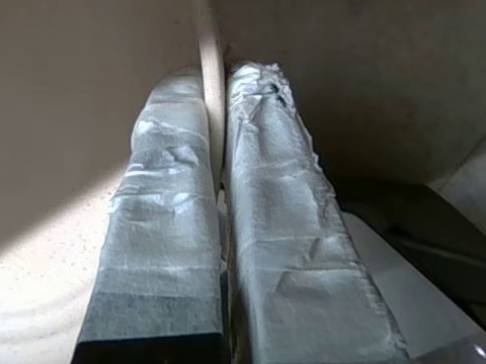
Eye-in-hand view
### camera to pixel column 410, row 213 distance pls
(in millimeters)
The depth is 564 mm.

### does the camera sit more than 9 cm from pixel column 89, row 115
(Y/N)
Y

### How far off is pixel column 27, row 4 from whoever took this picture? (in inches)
Around 6.2 in.

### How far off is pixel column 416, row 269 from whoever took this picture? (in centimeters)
50.5 cm from the camera.

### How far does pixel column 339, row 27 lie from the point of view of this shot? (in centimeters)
68.7 cm or so.

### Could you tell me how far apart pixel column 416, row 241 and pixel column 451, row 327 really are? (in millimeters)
Estimated: 66 mm.

